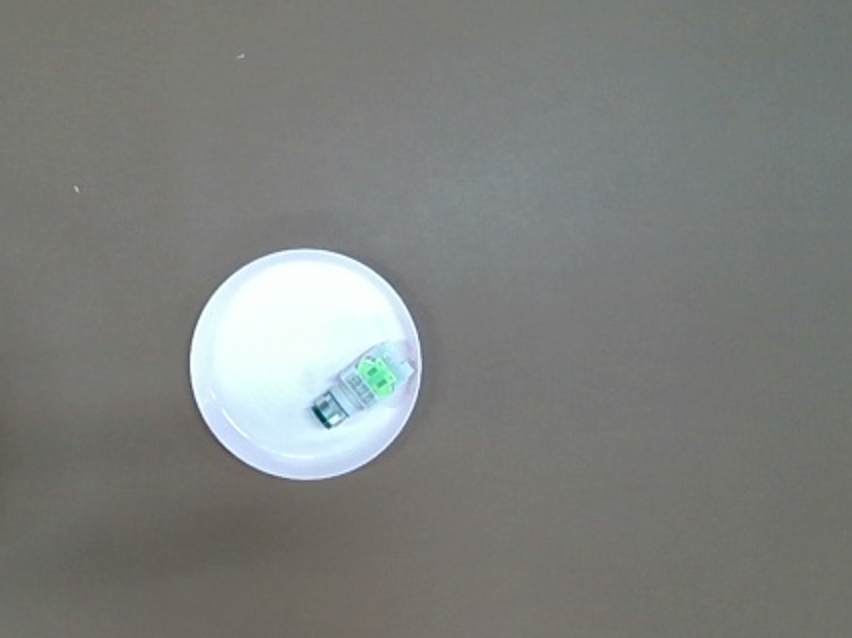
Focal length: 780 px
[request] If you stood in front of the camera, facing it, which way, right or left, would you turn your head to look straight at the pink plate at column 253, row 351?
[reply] right
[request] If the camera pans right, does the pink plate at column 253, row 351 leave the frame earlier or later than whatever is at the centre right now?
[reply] earlier
